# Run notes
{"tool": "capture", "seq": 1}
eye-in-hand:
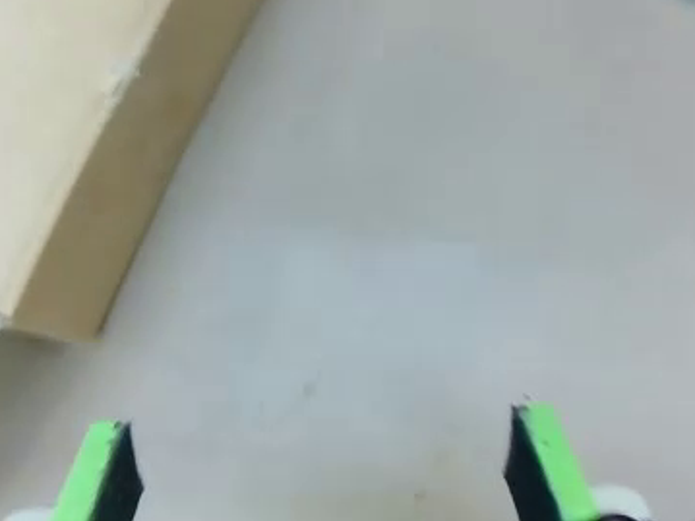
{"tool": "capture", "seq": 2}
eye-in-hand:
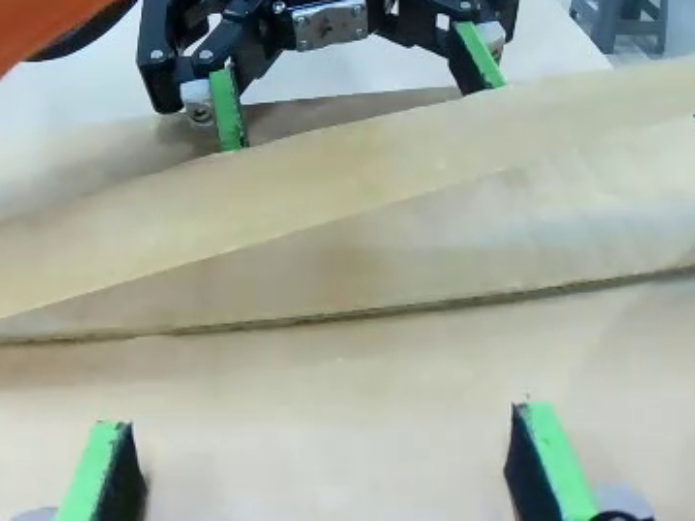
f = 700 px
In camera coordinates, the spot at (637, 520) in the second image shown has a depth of 100 mm.
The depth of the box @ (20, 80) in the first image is 266 mm.
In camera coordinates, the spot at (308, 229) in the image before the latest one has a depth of 375 mm.
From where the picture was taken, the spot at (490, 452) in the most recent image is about 159 mm away.
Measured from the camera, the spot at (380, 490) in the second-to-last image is 349 mm away.
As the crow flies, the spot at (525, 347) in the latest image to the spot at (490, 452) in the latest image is 34 mm.
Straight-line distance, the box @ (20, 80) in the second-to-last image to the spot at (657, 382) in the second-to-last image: 348 mm.
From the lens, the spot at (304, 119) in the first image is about 386 mm away.
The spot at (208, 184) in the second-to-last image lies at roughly 382 mm from the camera.
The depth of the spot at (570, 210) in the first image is 370 mm.
